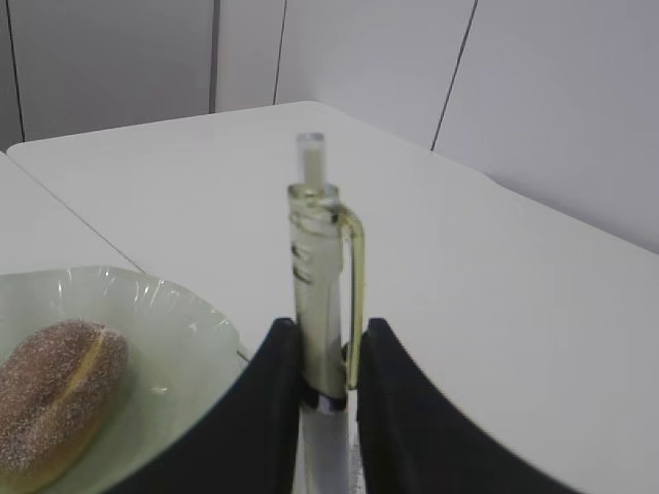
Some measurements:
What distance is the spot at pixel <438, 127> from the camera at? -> Approx. 895 mm.
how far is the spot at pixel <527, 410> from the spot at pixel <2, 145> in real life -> Approx. 1121 mm.
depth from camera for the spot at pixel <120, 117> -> Approx. 1157 mm.
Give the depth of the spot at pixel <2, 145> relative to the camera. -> Approx. 1070 mm.
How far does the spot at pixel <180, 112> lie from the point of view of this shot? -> Approx. 1250 mm.
